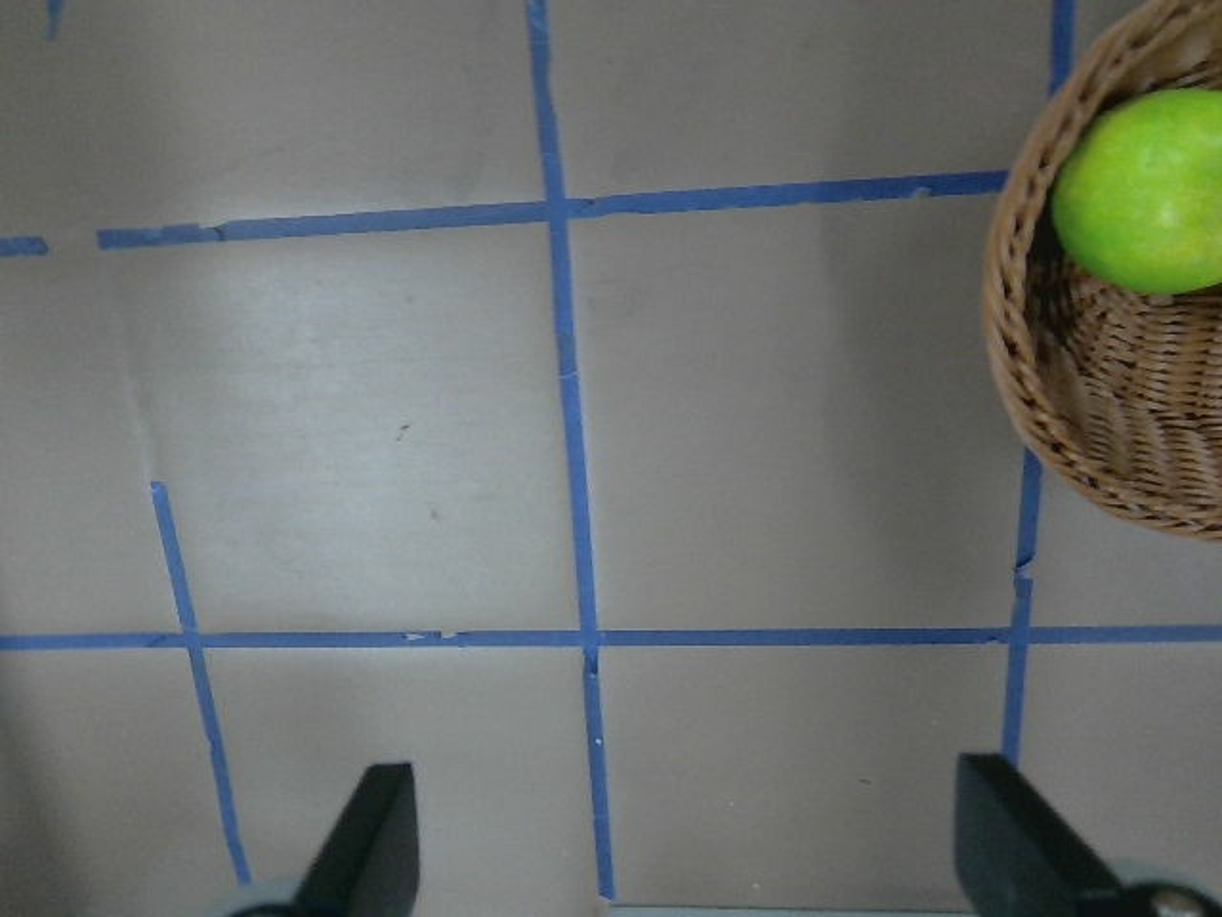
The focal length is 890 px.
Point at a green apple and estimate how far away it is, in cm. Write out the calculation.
Pixel: (1154, 190)
Opposite edges: (1136, 100), (1136, 291)
Span in pixels = 291 - 100 = 191 px
Real span: about 7.4 cm
Depth = focal length * real span / span in pixels = 890 * 7.4 / 191 = 34.5 cm
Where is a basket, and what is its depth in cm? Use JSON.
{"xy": [1125, 421], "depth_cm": 42.0}
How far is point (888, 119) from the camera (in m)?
0.41
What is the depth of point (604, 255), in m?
0.45
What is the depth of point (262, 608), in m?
0.53
